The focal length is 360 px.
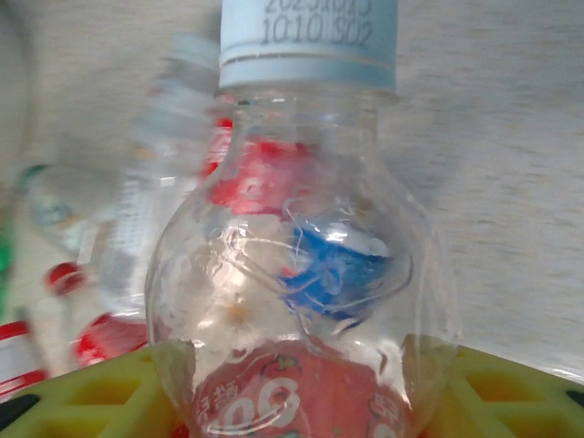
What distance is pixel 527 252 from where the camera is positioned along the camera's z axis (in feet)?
0.63

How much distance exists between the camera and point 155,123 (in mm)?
223

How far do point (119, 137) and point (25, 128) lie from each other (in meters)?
0.15

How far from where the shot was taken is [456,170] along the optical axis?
204mm

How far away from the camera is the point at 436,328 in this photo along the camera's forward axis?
0.686 ft

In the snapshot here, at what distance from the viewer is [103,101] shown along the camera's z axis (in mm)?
339

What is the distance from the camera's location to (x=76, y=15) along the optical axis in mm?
350

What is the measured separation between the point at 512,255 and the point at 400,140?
0.296ft

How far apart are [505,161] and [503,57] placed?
55 millimetres

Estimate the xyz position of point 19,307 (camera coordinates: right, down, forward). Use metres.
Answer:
(-0.334, 0.104, 0.431)

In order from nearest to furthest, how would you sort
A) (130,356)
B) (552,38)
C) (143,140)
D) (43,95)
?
(130,356), (552,38), (143,140), (43,95)

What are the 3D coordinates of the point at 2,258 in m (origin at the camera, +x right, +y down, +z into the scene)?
(-0.341, 0.042, 0.414)

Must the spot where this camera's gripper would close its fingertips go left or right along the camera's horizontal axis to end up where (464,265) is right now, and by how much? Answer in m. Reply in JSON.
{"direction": "right", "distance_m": 0.098}

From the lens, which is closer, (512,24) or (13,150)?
(512,24)

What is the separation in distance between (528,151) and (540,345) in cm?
10.4

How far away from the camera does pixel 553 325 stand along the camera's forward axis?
0.19 m

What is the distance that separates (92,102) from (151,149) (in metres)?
0.18

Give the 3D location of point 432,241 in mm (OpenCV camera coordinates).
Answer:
(83, 11, 212)

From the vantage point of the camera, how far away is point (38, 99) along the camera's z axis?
15.24 inches

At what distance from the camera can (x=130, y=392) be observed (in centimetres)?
6.9

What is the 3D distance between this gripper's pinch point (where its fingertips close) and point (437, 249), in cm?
14.6

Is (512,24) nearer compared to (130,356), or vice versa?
(130,356)

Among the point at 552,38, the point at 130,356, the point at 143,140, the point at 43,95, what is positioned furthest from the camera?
the point at 43,95

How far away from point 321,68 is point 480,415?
0.220 feet

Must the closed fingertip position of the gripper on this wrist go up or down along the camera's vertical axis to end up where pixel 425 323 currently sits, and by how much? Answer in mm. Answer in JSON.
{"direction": "down", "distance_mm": 25}

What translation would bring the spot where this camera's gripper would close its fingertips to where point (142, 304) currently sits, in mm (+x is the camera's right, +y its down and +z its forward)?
(-105, 22, 152)

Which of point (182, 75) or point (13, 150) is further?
point (13, 150)
